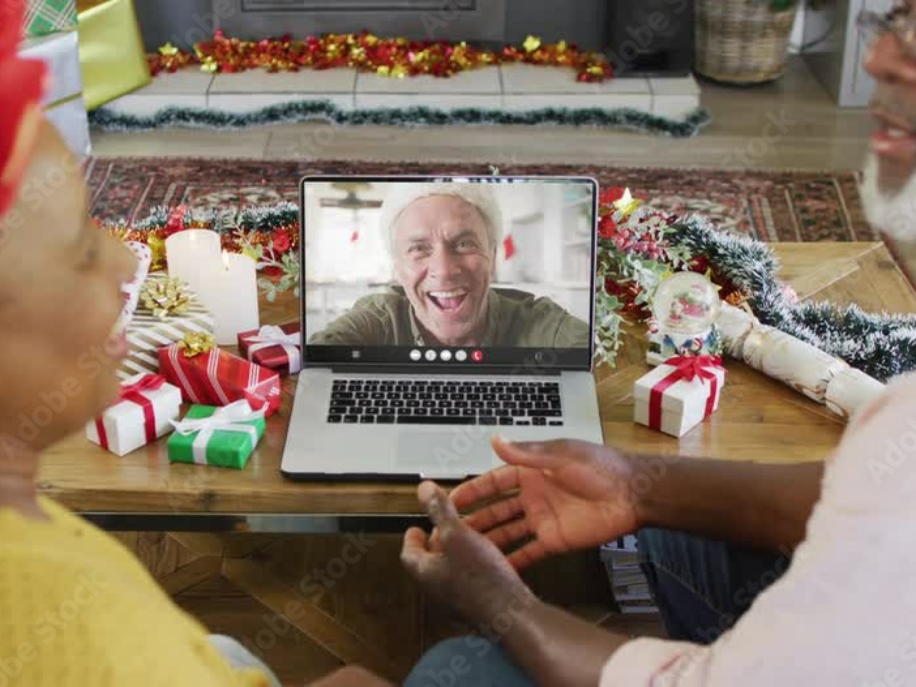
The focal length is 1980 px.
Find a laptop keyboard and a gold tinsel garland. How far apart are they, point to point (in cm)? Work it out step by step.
Laptop keyboard: pixel (445, 403), depth ≈ 224.5 cm
Gold tinsel garland: pixel (372, 55), depth ≈ 461.5 cm
Difference in the image plane ≈ 74.3 cm
Depth difference = 461.5 − 224.5 = 237.0 cm
Distance = √(difference in the image plane² + depth difference²) = √(74.3² + 237.0²) = 248.4 cm
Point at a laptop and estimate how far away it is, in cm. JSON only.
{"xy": [440, 322], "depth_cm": 229.6}
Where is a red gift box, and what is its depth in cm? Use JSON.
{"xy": [219, 378], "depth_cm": 225.6}
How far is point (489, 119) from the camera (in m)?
4.361
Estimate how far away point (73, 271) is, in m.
1.526
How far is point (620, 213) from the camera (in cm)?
255.7
